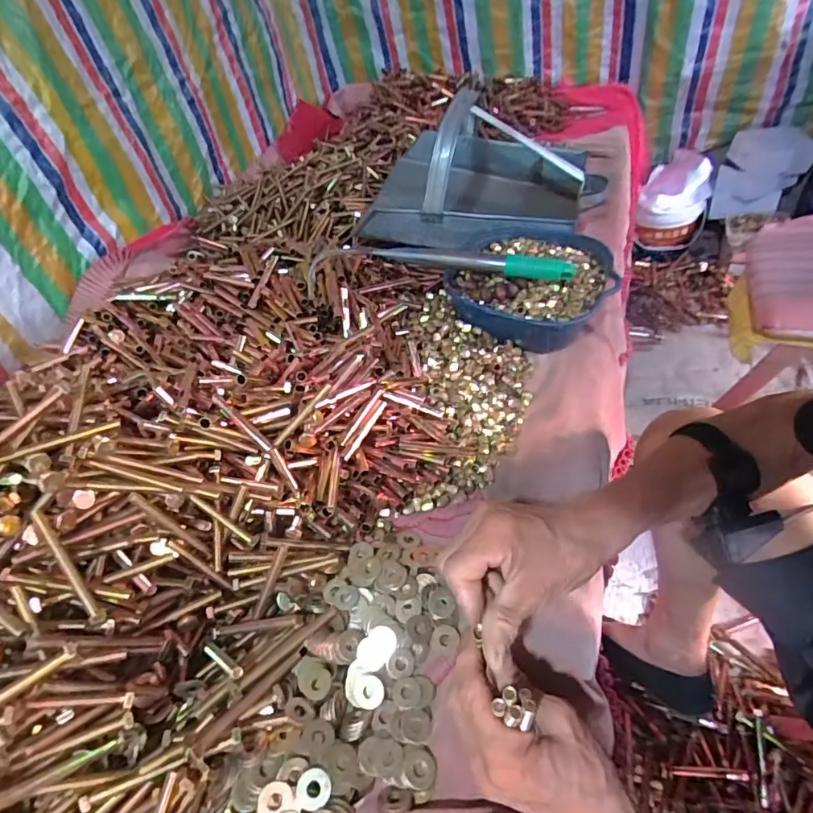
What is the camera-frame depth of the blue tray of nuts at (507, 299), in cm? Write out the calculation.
Edge pixels: (445, 285), (621, 285)
Actual size across the view ≈ 25.6 cm
Size in pixels = 621 - 445 = 176 px
Focal length ≈ 490 px
Depth = focal length * actual size / size in pixels = 490 * 25.6 / 176 = 71.3 cm
